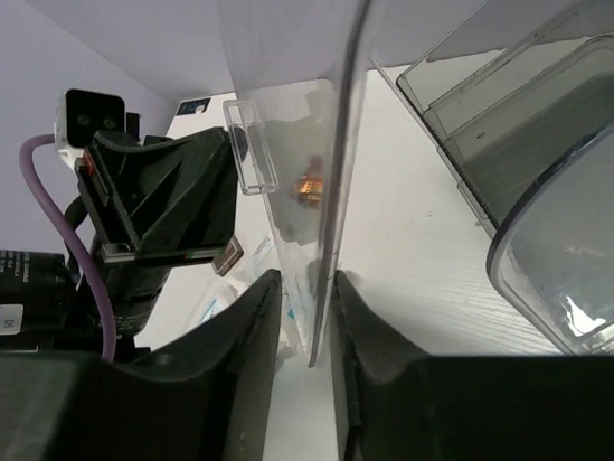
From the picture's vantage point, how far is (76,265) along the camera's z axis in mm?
301

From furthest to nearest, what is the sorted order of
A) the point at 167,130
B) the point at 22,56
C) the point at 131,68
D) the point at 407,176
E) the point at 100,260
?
the point at 167,130 > the point at 131,68 > the point at 22,56 > the point at 407,176 > the point at 100,260

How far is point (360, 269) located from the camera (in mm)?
505

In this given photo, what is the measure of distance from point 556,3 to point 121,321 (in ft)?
1.313

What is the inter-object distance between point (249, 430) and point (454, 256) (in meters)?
0.377

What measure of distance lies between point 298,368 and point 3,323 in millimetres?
310

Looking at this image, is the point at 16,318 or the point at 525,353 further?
the point at 525,353

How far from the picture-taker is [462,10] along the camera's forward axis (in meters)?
0.474

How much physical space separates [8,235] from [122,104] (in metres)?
0.611

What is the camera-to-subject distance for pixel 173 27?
2.285 ft

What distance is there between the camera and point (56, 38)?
2.676 feet

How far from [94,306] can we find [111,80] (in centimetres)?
72.8

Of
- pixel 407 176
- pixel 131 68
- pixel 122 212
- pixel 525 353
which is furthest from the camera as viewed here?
pixel 131 68

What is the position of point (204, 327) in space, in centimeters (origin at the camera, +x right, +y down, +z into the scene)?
(-2.2, 2.1, 9.5)

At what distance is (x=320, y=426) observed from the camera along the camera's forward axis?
462mm

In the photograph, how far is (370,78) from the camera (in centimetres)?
62.1

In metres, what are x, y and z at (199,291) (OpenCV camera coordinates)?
(-0.163, 0.093, 0.673)

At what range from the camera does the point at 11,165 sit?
786 mm

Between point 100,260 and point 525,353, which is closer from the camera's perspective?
point 100,260

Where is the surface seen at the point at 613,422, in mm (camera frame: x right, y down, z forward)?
(22, 14, 30)

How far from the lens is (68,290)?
11.73 inches

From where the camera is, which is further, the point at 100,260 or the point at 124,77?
the point at 124,77

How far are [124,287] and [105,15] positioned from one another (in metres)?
0.627
